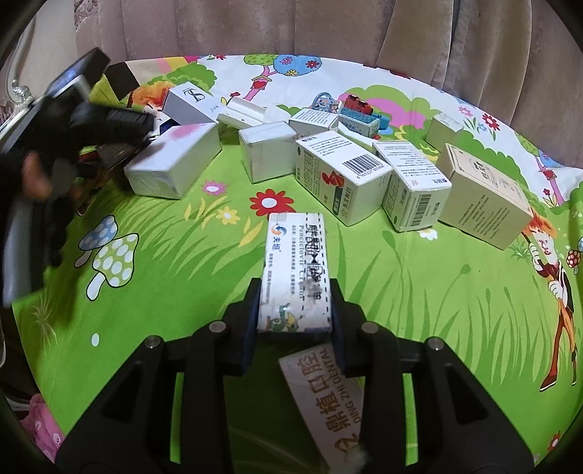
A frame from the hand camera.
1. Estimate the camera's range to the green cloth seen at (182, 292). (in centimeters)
Around 12.6 cm.
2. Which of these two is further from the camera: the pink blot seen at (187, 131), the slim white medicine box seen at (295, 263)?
That's the pink blot.
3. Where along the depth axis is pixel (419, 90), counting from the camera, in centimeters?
Looks like 30.3 cm.
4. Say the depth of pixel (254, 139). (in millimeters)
That's 169 mm.
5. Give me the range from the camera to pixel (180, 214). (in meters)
Somewhere near 0.169 m.
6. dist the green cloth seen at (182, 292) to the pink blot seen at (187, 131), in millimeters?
Estimated: 165 mm.
